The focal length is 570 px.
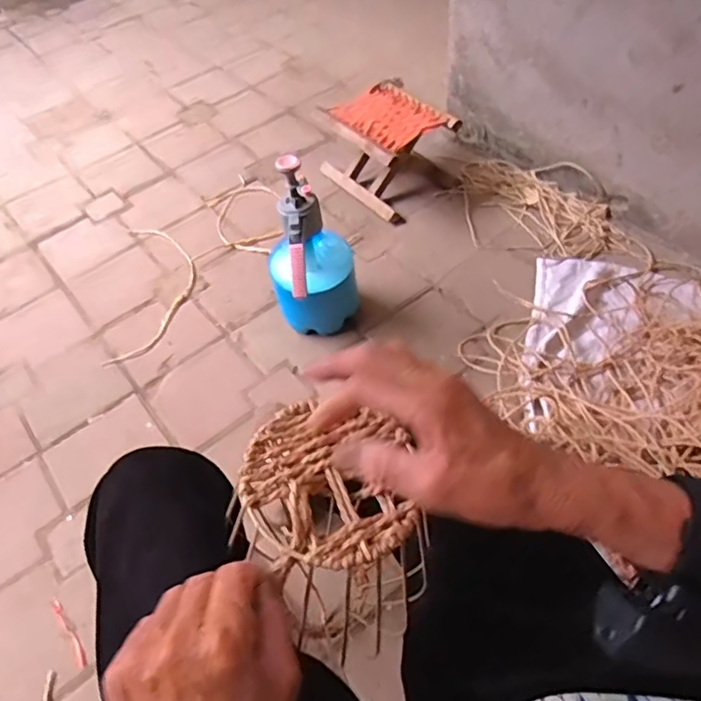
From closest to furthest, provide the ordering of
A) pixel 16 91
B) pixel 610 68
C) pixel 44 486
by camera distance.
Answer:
pixel 44 486, pixel 610 68, pixel 16 91

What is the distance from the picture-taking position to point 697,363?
98.3 cm

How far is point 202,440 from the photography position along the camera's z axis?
1024mm

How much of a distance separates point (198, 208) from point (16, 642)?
3.379 ft

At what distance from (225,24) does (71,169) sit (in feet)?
3.187

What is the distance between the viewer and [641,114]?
1125 mm

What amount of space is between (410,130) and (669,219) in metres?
0.600

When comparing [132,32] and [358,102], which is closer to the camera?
[358,102]

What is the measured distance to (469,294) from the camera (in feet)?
4.035

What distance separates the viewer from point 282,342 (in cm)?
115.8

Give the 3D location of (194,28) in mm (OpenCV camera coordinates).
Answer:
(-594, -1228, 2184)

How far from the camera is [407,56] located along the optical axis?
2007 mm

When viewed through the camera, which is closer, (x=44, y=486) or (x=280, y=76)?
(x=44, y=486)

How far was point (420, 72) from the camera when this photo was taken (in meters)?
1.949

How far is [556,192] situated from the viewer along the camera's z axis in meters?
1.393

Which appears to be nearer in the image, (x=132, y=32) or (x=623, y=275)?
(x=623, y=275)

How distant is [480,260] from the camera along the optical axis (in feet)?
4.223

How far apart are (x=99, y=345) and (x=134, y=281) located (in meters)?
0.199

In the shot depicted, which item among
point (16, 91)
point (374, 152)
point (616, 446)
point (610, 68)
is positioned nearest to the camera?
point (616, 446)

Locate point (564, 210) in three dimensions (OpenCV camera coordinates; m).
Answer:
(0.514, -0.335, 1.372)

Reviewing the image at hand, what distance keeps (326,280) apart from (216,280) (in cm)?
37.3

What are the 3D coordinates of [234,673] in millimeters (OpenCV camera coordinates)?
(-55, 153, 271)

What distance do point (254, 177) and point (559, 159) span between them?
2.568 ft
